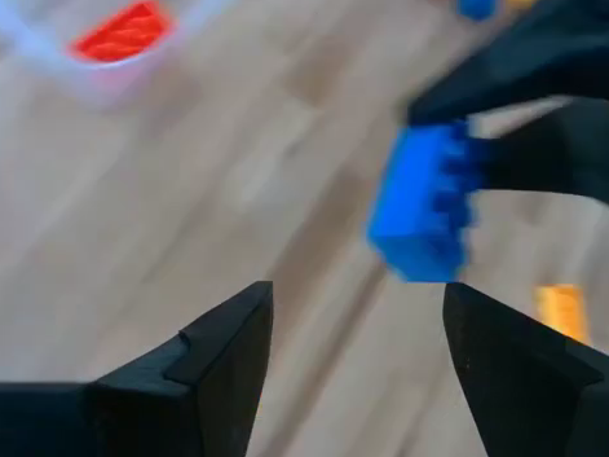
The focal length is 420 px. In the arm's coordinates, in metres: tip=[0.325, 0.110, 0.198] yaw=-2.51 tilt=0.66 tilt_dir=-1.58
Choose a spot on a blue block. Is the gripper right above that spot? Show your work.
Blue block: at (420, 218)
Where the gripper would land: (219, 303)
Error right in the picture ≈ 0.022 m
Error up in the picture ≈ 0.026 m
Picture right, in the arm's axes = (cos(yaw), sin(yaw)) = (cos(-2.51), sin(-2.51)) = (-0.807, -0.590)
Picture up, in the arm's axes = (-sin(yaw), cos(yaw)) = (0.590, -0.807)
Move = error right · picture right + error up · picture up = 0.022 · (-0.807, -0.590) + 0.026 · (0.590, -0.807) = (-0.002, -0.034) m
New position = tip + move = (0.325, 0.110) + (-0.002, -0.034) = (0.323, 0.076) m
Distance to move = √((-0.002)² + (-0.034)²) = 0.034 m
Lined up (within 0.02 m)? 0.034 ≥ 0.02, so no
